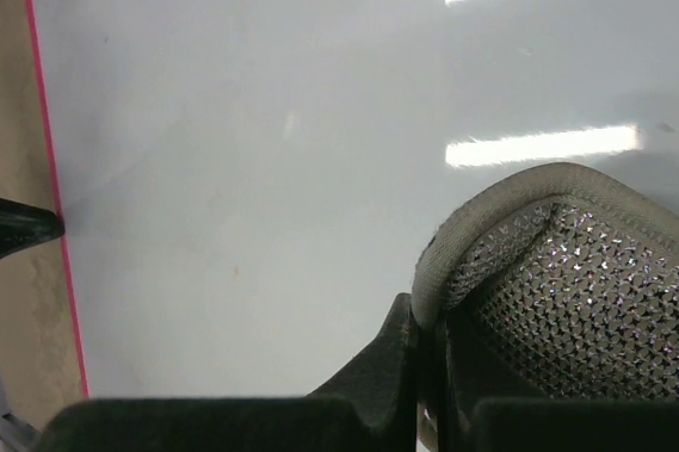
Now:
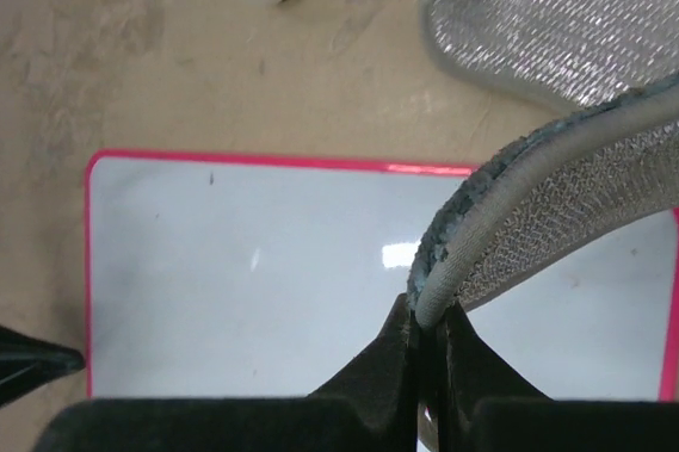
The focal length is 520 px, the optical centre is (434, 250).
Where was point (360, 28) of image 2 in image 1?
out of view
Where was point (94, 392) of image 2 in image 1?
[77, 283]
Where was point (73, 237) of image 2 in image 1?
[33, 83]
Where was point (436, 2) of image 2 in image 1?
out of view
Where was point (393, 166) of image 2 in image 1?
out of view
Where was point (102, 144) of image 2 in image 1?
out of view
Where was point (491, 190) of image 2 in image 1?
moved
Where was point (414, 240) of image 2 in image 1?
[489, 24]
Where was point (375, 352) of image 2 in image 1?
on the gripper
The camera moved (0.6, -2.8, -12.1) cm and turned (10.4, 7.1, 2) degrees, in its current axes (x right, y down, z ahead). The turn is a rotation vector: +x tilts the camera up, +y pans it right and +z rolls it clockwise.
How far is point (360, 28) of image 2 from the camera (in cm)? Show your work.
Match in image 1: out of view, so can't triangulate
Estimated depth ≈ 27.0 cm
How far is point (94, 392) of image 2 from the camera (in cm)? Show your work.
Match in image 1: (77, 283)
Lens distortion: small
With the camera's turn undone = (77, 283) rotated by (-10.4, -7.1, -2) degrees = (-38, 404)
Shift in x = -38 - 94 = -132 px
Pixels from centre = -38 - 434 = -472 px
Depth = (focal length * move right - pixels from centre * move ahead) / shift = (520 * 0.6 - (-472) * (-12.1)) / (-132) = (312 - 5711.2) / (-132) = -5399.2 / (-132) = 40.9 cm
